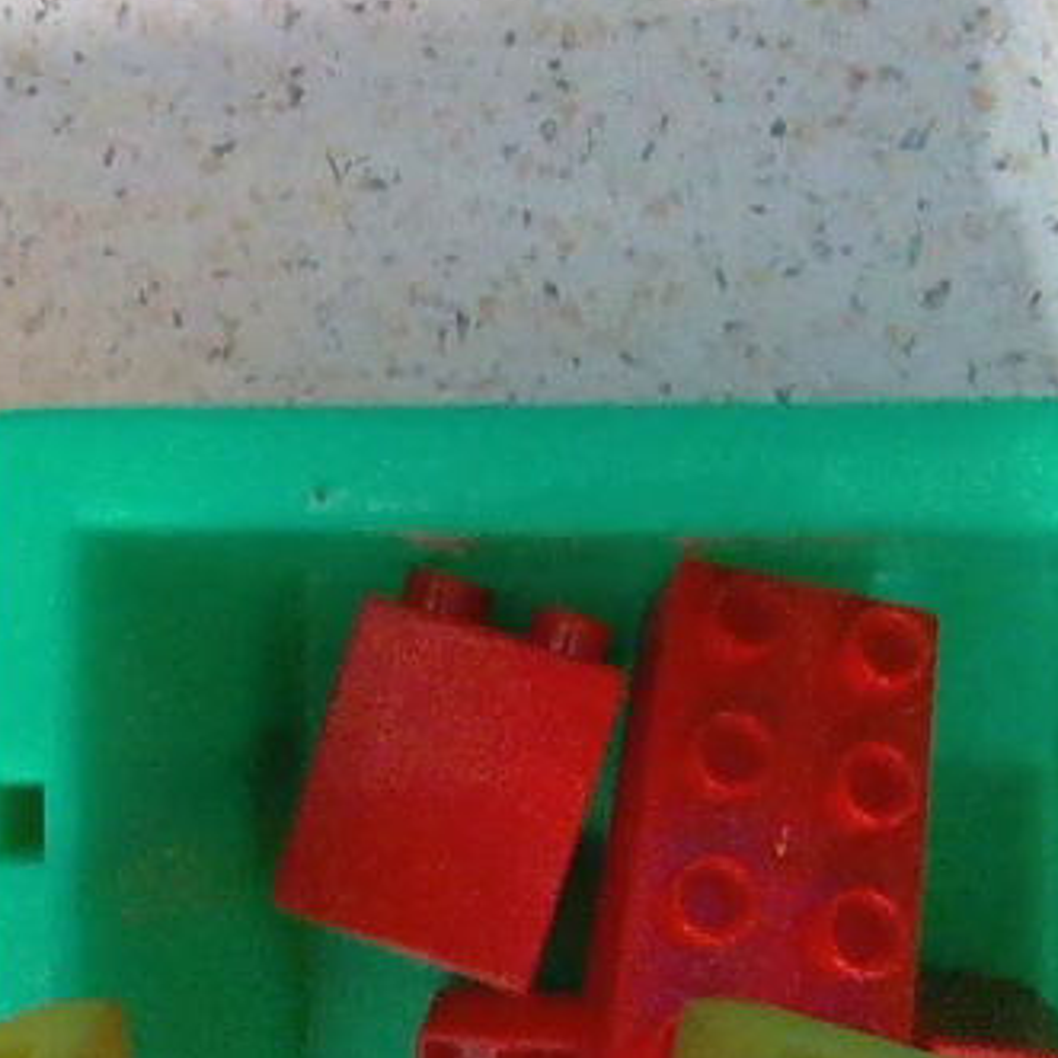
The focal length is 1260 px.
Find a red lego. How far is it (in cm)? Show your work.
Position in the image: (465, 733)
Edge pixels: (396, 949), (500, 629)
Size in the image = √((500 − 396)² + (949 − 629)²) = 336 px
Real size ≈ 3.7 cm
Depth = focal length × real size ÷ size in the image = 1260 × 3.7 ÷ 336 = 13.9 cm
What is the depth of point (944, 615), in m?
0.163
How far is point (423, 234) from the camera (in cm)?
18.1
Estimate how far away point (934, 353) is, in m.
0.167
